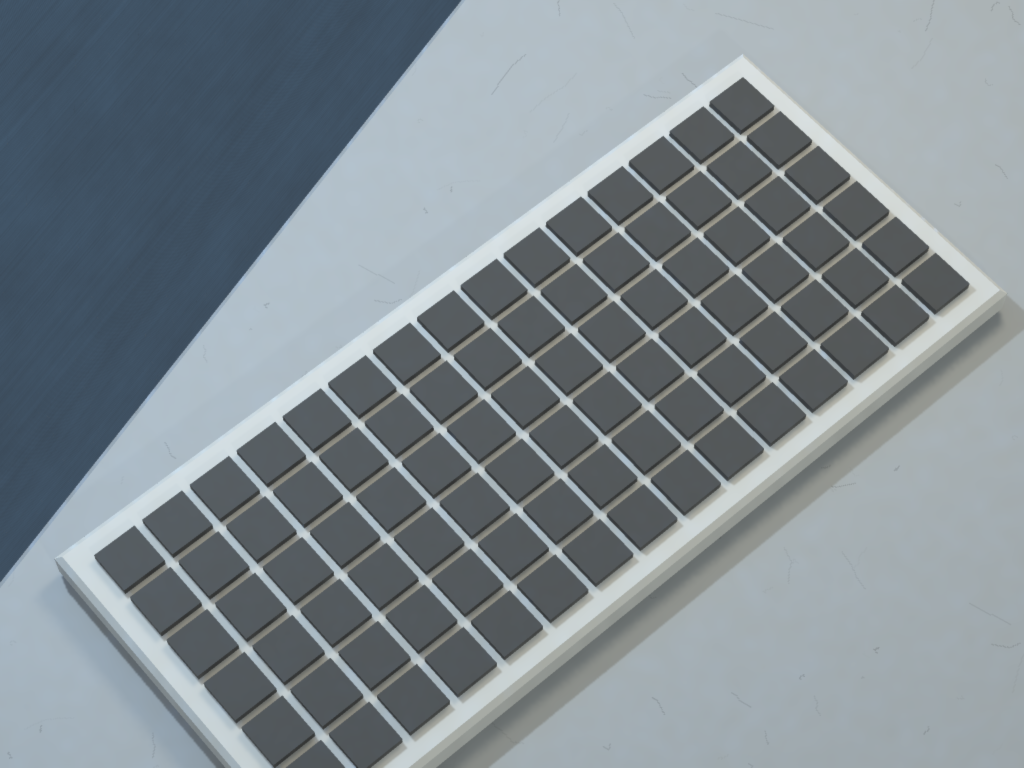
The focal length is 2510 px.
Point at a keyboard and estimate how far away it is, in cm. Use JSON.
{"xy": [530, 440], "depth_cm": 81.9}
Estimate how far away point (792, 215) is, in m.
0.856
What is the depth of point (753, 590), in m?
0.809
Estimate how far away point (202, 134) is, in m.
1.436
